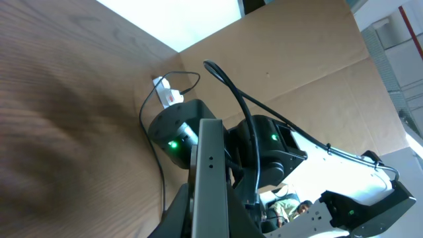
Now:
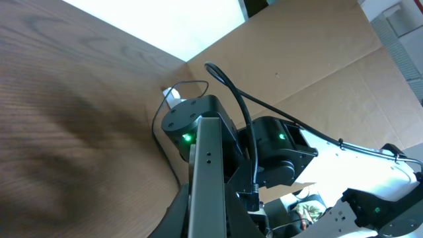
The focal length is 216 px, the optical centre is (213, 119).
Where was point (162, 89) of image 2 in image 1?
[153, 78]
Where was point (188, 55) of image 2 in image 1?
[181, 46]
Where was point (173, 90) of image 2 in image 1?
[164, 79]
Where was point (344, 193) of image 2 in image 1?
[322, 194]
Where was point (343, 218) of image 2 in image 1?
[319, 218]
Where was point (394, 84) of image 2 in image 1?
[376, 94]
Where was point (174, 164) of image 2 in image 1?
[158, 154]
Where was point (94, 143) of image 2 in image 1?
[79, 126]
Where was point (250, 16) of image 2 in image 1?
[246, 13]
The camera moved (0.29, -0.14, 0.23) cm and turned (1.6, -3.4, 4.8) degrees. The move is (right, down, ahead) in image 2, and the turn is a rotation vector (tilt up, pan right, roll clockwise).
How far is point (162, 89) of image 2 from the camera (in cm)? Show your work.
Match in image 1: (153, 78)
Lens distortion: small
Corrected for the turn = (153, 78) rotated by (-1.6, 3.4, -4.8) degrees = (164, 89)
Parallax in x = 164 − 162 = 2 px, too small to triangulate
Estimated depth ≈ 72.3 cm
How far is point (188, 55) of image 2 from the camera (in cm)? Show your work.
Match in image 1: (181, 46)
Lens distortion: small
Corrected for the turn = (181, 46) rotated by (-1.6, 3.4, -4.8) degrees = (189, 56)
Parallax in x = 189 − 188 = 1 px, too small to triangulate
Estimated depth ≈ 109.7 cm
